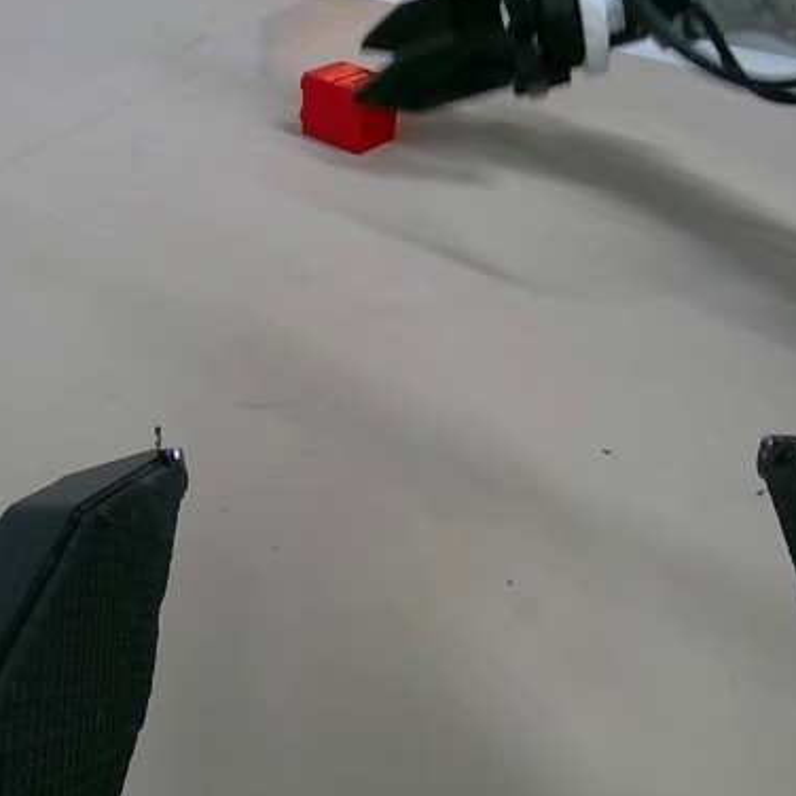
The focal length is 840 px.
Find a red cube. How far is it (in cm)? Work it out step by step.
Location: (352, 125)
Opposite edges: (348, 64), (348, 151)
Span in the image = 151 − 64 = 87 px
Real span ≈ 4.3 cm
Depth = focal length × real span / span in the image = 840 × 4.3 / 87 = 41.5 cm
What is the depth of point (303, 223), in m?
0.36
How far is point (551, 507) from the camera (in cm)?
24.0
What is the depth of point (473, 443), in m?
0.26
